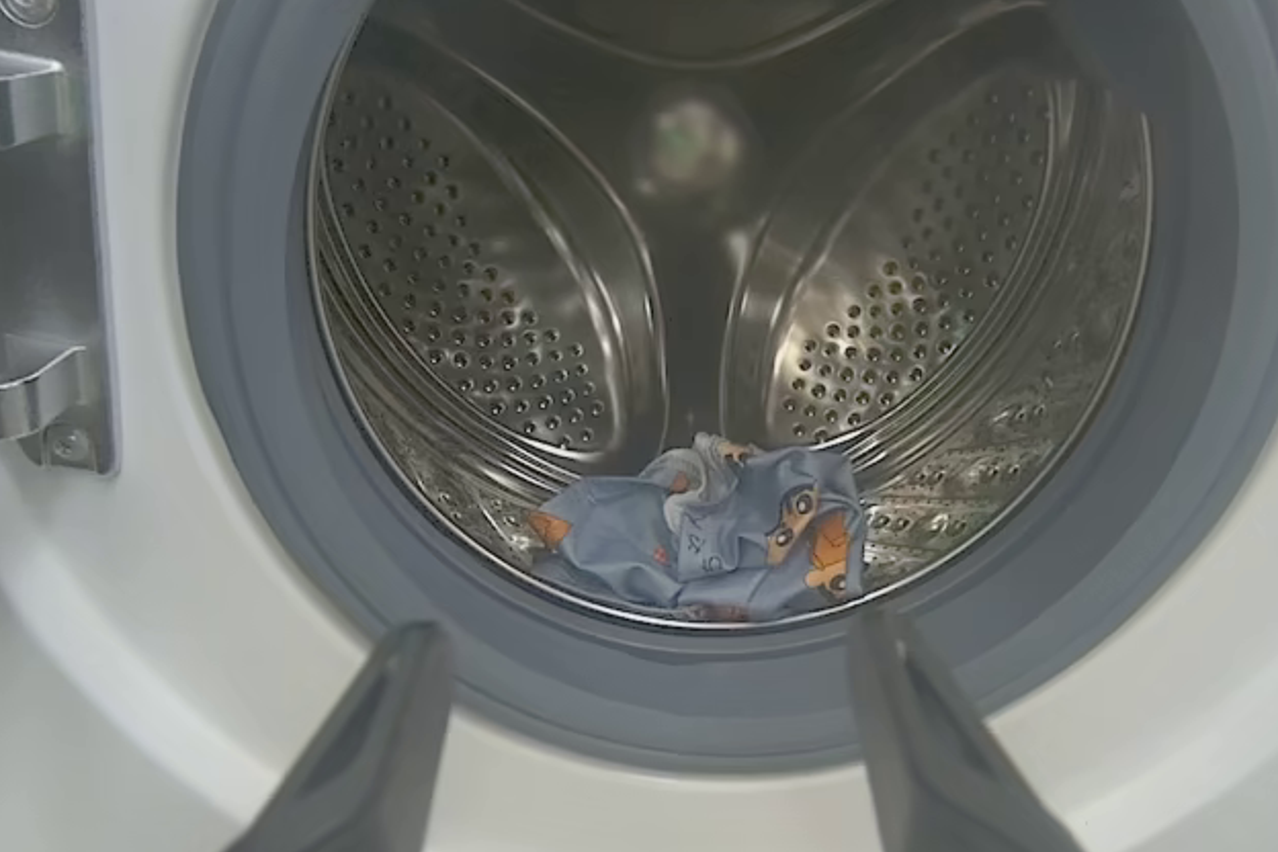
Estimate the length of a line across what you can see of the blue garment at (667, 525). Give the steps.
Physical size ≈ 13.6 cm
Opposite edges: (529, 519), (862, 535)
Size in the image = √((862 − 529)² + (535 − 519)²) = 333 px
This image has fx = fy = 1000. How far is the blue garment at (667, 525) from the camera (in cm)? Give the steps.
Depth = focal length × physical size / size in the image = 1000 × 13.6 / 333 = 40.8 cm
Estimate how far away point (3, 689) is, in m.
0.30
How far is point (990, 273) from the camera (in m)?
0.62
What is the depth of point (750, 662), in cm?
37.5
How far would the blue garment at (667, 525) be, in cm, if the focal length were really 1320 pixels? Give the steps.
Depth = focal length × physical size / size in the image = 1320 × 13.6 / 333 = 53.9 cm
